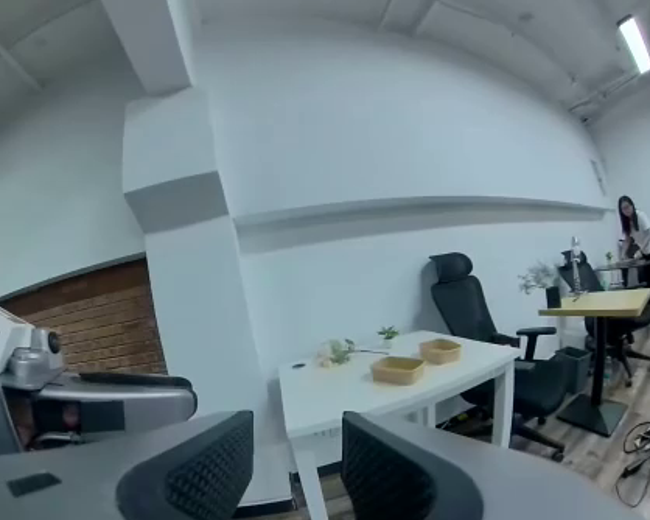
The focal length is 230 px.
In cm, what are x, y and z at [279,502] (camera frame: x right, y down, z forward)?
(-19.0, 117.1, 77.3)

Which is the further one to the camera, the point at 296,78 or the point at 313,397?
the point at 296,78

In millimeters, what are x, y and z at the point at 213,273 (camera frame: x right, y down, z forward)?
(-474, 48, 936)

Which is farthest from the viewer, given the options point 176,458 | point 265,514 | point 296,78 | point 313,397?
point 296,78

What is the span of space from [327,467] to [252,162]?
170.2cm

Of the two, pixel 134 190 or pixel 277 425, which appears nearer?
pixel 134 190

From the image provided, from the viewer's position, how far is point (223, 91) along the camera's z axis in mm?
1125

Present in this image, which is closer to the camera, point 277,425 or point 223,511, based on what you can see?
point 223,511

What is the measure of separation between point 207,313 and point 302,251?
57.4 cm

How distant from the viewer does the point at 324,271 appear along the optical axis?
1248 millimetres

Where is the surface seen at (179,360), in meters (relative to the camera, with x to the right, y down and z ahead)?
(-0.621, 0.420, 0.829)

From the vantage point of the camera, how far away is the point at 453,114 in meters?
1.56

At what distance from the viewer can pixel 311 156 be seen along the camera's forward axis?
1.18 meters

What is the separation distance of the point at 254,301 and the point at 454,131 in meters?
1.75

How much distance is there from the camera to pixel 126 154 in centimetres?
77.7

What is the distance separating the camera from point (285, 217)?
3.929ft

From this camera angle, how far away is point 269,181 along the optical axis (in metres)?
1.10

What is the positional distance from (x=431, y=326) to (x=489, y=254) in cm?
74.7

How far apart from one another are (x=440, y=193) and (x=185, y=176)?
4.403 ft

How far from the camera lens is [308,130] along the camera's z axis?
120.5cm

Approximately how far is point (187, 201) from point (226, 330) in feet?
1.89

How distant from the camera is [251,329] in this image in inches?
36.57

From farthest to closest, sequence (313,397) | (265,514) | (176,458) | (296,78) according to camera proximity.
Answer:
(296,78) → (265,514) → (313,397) → (176,458)
